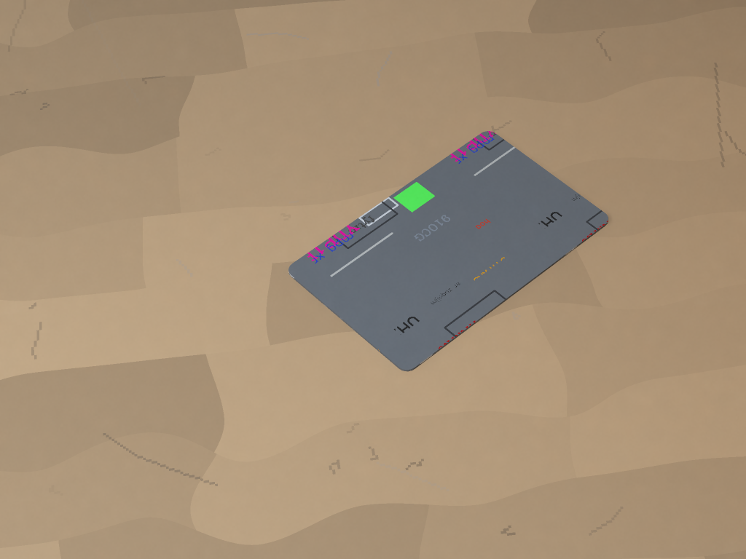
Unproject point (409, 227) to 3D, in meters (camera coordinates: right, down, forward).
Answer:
(0.011, -0.016, 0.542)

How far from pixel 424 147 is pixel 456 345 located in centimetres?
8.0

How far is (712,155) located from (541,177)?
2.17 inches

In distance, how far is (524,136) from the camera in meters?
0.567

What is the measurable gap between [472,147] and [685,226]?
7.2 cm

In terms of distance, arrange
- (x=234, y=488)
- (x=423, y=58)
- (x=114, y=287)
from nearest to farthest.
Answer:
(x=234, y=488)
(x=114, y=287)
(x=423, y=58)

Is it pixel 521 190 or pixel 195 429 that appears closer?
pixel 195 429

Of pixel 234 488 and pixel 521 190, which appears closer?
pixel 234 488

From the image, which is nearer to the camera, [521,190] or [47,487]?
[47,487]

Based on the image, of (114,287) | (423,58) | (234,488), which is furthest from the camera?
(423,58)

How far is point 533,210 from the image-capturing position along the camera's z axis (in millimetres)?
545

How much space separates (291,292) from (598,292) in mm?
91

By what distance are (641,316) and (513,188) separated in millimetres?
62

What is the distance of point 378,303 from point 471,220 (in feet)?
0.140

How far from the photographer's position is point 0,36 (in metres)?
0.605

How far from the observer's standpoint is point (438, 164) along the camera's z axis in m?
0.559

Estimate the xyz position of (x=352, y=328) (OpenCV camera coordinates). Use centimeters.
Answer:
(-0.6, 1.4, 51.8)

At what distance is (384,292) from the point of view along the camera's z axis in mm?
526

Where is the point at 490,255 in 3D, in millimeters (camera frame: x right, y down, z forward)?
(35, -7, 534)

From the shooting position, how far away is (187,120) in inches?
22.68

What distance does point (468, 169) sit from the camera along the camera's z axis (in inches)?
21.93

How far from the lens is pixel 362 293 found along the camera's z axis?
52.6cm

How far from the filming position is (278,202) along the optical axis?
552mm
